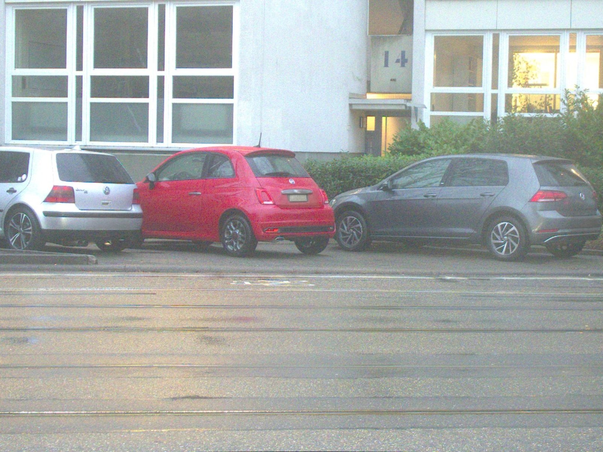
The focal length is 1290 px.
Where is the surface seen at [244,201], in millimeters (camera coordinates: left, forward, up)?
(764, 17212, 325)

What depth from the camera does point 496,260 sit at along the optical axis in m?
17.6

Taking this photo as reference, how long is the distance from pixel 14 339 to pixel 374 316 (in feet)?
10.5

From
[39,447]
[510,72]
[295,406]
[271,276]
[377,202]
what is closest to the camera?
[39,447]

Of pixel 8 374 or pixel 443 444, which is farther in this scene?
pixel 8 374

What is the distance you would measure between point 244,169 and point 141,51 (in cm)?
1508

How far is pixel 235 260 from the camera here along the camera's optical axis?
16822 mm

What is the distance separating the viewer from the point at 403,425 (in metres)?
6.95

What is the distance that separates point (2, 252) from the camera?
1631cm

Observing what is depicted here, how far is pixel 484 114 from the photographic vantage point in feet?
101

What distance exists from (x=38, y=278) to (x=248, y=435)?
8.13 meters

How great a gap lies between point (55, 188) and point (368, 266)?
4.12 metres

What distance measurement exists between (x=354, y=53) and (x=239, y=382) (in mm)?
23033

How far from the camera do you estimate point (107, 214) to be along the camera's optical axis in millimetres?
16653

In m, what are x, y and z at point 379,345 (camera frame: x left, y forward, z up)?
(-0.58, 9.55, -0.88)

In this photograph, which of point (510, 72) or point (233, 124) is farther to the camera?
point (510, 72)

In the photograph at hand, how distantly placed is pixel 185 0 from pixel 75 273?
11416 mm

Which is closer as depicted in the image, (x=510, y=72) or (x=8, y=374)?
(x=8, y=374)

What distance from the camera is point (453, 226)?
18.0m

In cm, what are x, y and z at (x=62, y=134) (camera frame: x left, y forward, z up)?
(495, 2670, 188)

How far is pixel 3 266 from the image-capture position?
1520 centimetres

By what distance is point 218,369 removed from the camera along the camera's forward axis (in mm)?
8578

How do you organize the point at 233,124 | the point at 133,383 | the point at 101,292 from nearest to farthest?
the point at 133,383, the point at 101,292, the point at 233,124
